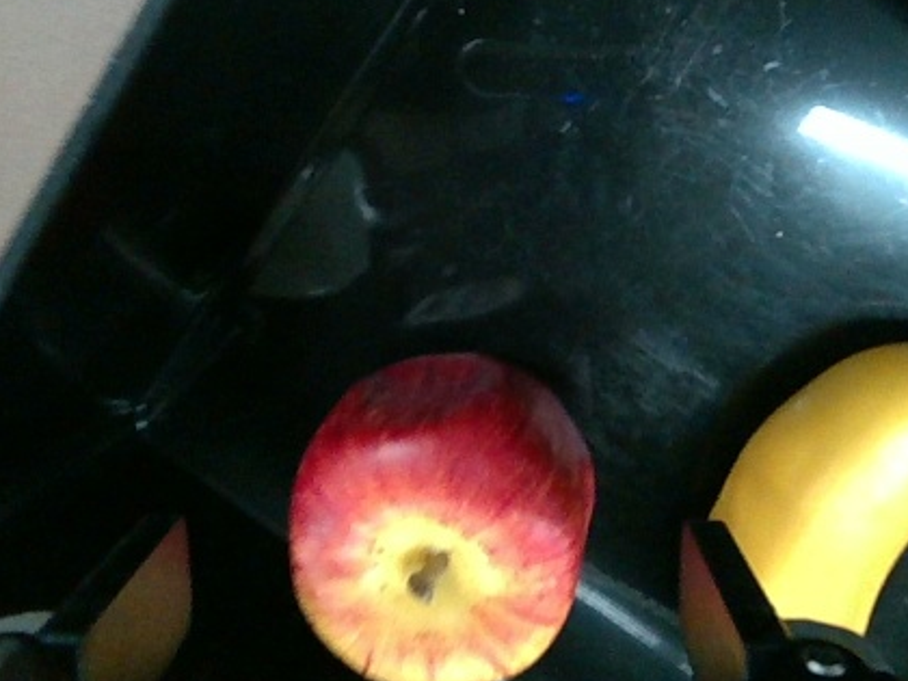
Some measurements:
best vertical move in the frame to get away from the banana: down
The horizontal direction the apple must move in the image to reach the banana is right.
